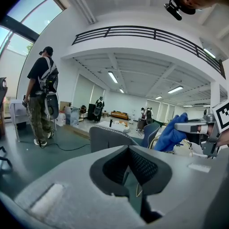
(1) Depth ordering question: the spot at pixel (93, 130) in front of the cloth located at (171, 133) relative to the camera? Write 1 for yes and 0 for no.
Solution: 0
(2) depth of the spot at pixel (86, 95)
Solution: About 414.8 cm
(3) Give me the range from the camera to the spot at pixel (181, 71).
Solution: About 130.8 cm
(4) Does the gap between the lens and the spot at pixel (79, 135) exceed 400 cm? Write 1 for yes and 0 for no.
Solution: 0
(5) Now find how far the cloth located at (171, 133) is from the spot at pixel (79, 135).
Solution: About 205.2 cm
